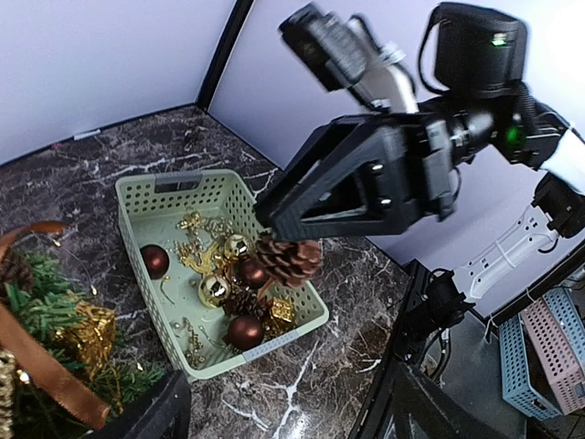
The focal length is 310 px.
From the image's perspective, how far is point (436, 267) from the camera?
730 mm

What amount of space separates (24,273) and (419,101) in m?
0.687

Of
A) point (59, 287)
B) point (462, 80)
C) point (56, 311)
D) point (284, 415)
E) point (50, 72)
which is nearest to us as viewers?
point (56, 311)

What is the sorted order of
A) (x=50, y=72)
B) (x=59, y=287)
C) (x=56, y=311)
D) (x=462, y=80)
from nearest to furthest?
(x=56, y=311)
(x=59, y=287)
(x=462, y=80)
(x=50, y=72)

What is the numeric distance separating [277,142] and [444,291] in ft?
1.790

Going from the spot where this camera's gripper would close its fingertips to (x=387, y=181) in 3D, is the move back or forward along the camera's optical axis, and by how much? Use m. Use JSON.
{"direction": "forward", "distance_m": 0.073}

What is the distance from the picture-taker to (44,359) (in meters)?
0.087

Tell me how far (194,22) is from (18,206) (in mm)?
536

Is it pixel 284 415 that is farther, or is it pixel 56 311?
pixel 284 415

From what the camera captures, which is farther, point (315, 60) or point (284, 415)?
point (284, 415)

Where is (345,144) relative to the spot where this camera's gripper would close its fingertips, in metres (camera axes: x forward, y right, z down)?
(0.073, 0.030, -0.095)

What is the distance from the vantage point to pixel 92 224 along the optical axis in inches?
16.59

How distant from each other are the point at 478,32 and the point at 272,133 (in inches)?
26.86

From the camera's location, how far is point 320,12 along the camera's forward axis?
14.3 cm

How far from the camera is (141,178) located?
422mm

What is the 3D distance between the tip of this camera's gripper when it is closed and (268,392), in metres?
0.334

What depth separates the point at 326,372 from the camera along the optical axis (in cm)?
43.3

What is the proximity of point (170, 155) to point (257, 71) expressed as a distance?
331 millimetres

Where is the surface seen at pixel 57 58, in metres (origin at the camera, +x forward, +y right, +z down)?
(0.391, -0.393, -0.278)

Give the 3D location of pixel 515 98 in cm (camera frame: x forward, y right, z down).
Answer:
(18.2, 17.6, -9.3)

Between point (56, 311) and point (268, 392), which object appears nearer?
point (56, 311)

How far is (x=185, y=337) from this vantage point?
37.4cm

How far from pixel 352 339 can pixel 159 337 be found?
1.019ft

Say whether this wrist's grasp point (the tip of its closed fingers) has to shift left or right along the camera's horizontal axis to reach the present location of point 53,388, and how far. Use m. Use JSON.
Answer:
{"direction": "left", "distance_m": 0.091}

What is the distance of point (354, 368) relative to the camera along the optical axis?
458 millimetres

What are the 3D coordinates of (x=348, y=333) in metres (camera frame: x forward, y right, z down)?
(0.503, 0.108, 0.191)

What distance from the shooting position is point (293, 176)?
7.59 inches
